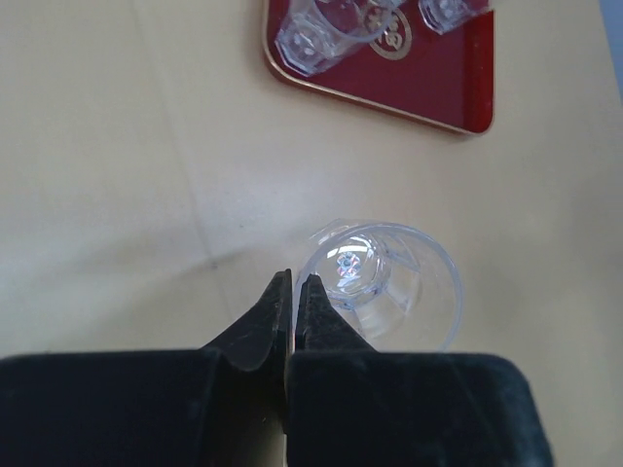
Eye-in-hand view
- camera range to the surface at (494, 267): 15.2 inches
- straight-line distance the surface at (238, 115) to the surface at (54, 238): 5.7 inches
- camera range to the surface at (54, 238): 8.7 inches
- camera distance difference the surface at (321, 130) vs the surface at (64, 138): 3.1 inches
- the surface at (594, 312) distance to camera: 18.2 inches
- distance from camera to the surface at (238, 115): 10.9 inches
